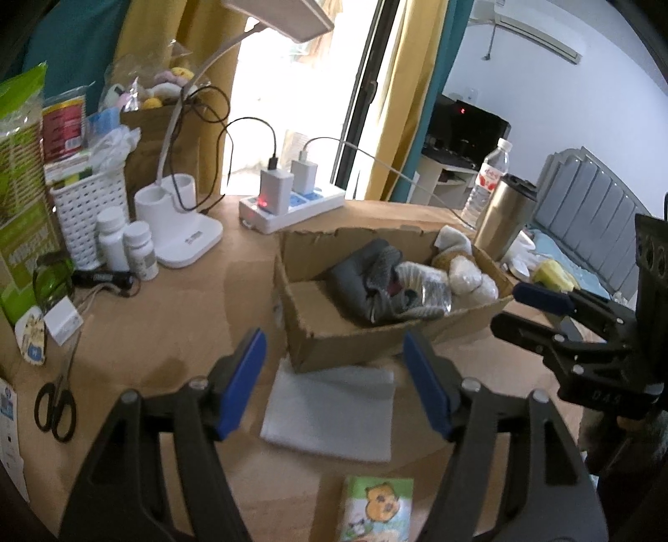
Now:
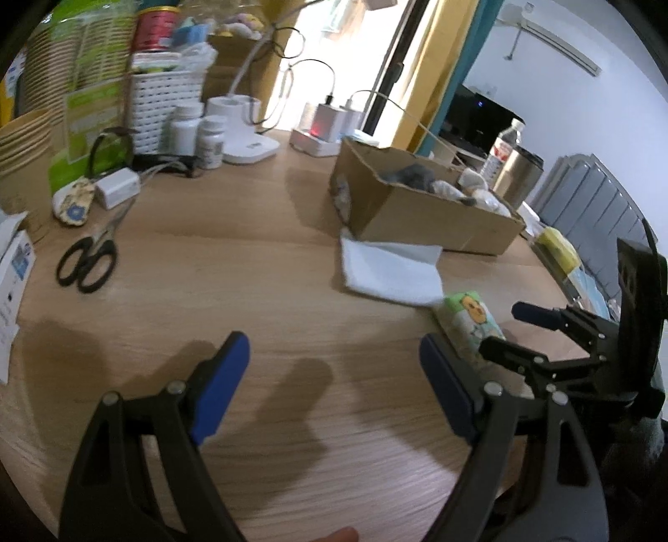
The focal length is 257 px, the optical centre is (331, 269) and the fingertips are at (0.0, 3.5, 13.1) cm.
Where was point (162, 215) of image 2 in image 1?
[104, 355]
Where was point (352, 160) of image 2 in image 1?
[281, 282]
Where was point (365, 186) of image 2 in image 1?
[291, 322]
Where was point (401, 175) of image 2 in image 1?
[358, 259]
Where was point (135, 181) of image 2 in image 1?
[76, 314]
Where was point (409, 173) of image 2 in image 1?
[369, 254]
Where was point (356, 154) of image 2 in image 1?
[283, 277]
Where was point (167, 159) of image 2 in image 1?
[102, 278]
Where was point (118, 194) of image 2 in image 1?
[64, 331]
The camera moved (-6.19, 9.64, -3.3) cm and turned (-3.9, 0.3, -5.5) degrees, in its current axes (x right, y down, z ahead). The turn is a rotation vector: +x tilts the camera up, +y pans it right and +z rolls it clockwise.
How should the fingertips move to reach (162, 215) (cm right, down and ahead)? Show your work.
In image 1: (104, 355)
Lens distortion: too large to triangulate
Depth ≈ 18.9 cm
Right of the camera ≈ -15.1 cm
Down from the camera ≈ -4.9 cm
Offset = (right, down, depth) - fingertips = (-15.1, -4.9, 18.9) - (0.0, 3.5, 13.1) = (-15.1, -8.4, 5.8) cm
Between the fingers? no
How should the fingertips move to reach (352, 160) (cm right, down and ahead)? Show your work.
In image 1: (281, 282)
Lens distortion: too large to triangulate
Depth ≈ 23.6 cm
Right of the camera ≈ 2.1 cm
Down from the camera ≈ -10.8 cm
Offset = (right, down, depth) - fingertips = (2.1, -10.8, 23.6) - (0.0, 3.5, 13.1) = (2.1, -14.3, 10.5) cm
Between the fingers? no
